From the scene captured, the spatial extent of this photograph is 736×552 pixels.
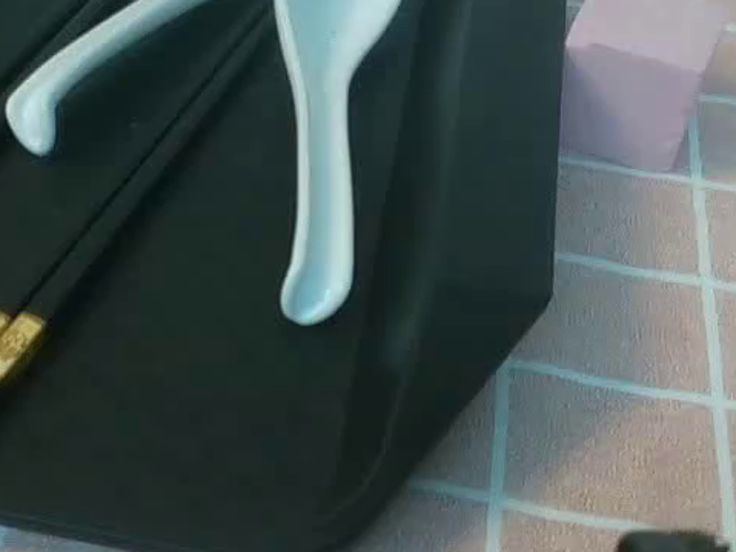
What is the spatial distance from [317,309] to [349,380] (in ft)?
0.064

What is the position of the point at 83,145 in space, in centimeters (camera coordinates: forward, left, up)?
(36.3, 7.5, 3.4)

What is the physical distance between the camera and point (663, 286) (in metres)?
0.358

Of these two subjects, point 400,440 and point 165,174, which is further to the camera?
point 165,174

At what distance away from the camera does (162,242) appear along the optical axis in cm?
34.0

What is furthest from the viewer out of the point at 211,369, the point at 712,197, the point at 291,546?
the point at 712,197

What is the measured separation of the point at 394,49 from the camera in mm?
410

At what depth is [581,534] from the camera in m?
0.295

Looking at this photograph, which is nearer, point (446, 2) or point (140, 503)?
point (140, 503)

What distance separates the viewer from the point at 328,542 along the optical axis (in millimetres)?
268

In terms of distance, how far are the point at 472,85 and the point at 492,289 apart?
0.253 ft

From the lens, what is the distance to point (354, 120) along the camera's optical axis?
1.262 feet

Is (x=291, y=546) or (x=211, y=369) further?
(x=211, y=369)

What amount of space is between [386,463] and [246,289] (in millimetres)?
70

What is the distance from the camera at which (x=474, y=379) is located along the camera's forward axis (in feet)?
0.954

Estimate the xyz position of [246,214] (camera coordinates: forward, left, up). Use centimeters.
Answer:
(35.1, 3.1, 1.6)

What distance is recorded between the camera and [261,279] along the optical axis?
0.335m

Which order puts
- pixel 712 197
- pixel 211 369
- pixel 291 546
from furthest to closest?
pixel 712 197, pixel 211 369, pixel 291 546

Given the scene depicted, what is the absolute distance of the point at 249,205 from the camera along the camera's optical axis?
0.354 metres

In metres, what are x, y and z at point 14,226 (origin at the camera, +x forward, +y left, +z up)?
(0.336, 0.087, 0.012)

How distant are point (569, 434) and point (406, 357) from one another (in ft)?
0.154

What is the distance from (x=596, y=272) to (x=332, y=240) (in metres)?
0.072
